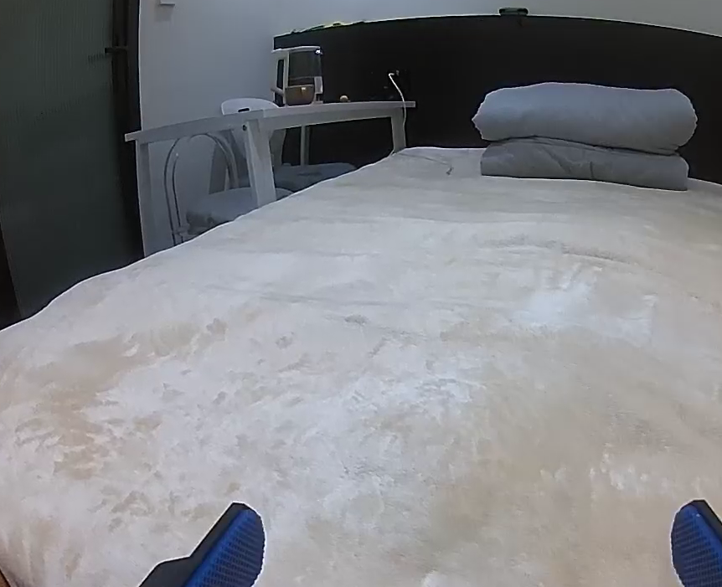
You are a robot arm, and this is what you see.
closer one? the spot at pixel [475, 553] / the spot at pixel [572, 159]
Reply in plain English.

The spot at pixel [475, 553], by the look of it.

closer one? the spot at pixel [371, 158] / the spot at pixel [417, 337]
Reply in plain English.

The spot at pixel [417, 337], by the look of it.

closer one? the spot at pixel [117, 393] / the spot at pixel [523, 79]
Reply in plain English.

The spot at pixel [117, 393], by the look of it.

How far is the spot at pixel [283, 399] from where the picture was taken in cm? Reply in plain English.

The camera is 41.7 centimetres from the spot at pixel [283, 399].

what is distance between the spot at pixel [283, 399] and the spot at pixel [117, 393]
Give it in cm. Reply in plain English.

The distance is about 17.8 centimetres.

How far from the spot at pixel [523, 79] is the spot at pixel [475, 553] in cm? Reply in plain English.

Around 193.1 centimetres, point to point.

How far apart are the spot at pixel [572, 159] and the spot at pixel [417, 337] in real space, point to point in cm? Reply in plain English.

roughly 117.1 centimetres

